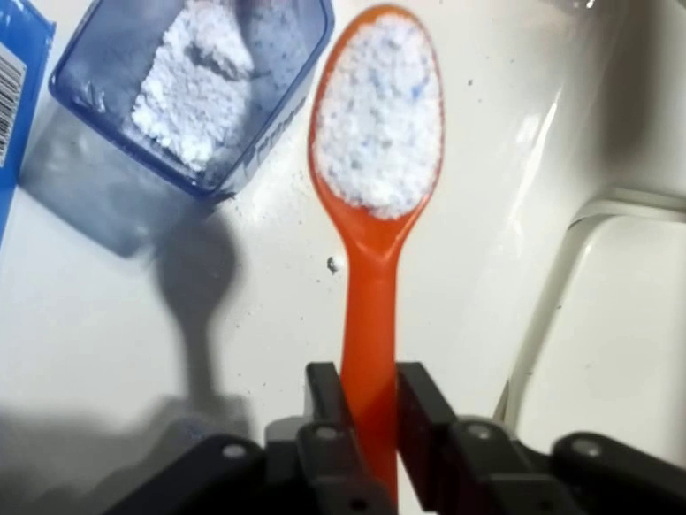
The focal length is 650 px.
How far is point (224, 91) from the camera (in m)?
0.24
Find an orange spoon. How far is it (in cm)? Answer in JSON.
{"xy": [372, 235], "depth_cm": 15.7}
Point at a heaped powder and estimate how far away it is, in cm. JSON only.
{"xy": [376, 149], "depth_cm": 15.2}
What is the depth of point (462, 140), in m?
0.25
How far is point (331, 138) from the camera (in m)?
0.15
